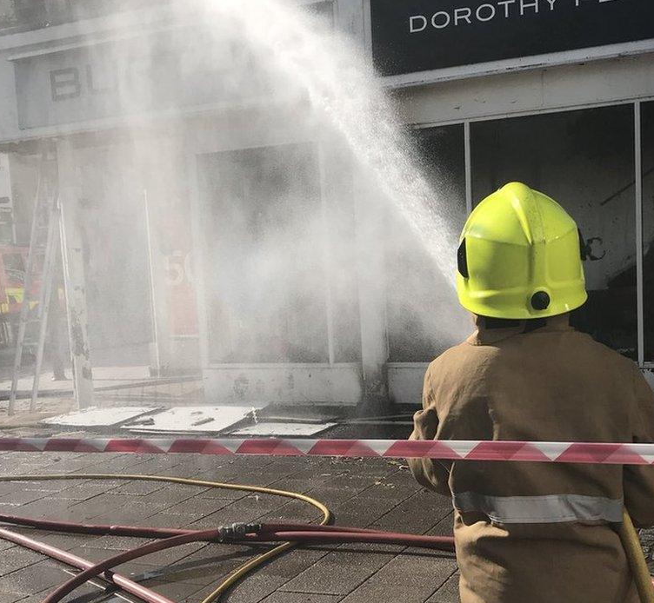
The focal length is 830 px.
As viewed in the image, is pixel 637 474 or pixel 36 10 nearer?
pixel 637 474

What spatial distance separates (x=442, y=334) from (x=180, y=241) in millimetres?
6236

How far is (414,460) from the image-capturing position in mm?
2150

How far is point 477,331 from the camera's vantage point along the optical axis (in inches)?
80.0

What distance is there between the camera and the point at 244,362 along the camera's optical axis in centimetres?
984

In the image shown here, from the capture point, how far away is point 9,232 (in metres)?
27.0

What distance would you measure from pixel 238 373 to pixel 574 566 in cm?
804

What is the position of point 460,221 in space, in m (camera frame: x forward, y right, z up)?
(9.05, 1.46, 0.87)

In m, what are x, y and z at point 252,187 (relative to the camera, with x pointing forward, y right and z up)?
(9.99, -0.88, 1.36)

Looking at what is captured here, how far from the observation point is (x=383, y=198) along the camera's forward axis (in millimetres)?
8853

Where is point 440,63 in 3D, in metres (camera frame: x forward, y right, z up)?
(8.43, 1.15, 2.40)

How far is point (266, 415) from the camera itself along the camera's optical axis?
9.05 m

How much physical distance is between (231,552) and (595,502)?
3.35 meters

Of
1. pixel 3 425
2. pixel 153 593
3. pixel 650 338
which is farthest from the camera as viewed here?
pixel 3 425

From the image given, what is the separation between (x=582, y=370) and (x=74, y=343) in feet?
31.1

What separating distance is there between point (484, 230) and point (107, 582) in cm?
334

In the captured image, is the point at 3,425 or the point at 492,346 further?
the point at 3,425

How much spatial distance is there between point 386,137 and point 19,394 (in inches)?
298

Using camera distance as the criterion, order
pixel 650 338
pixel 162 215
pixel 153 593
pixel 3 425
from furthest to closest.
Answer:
pixel 162 215, pixel 3 425, pixel 650 338, pixel 153 593

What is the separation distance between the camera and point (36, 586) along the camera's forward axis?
4520mm

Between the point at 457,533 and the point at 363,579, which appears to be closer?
the point at 457,533

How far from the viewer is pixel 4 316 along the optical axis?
23572mm

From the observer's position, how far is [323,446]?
112 inches
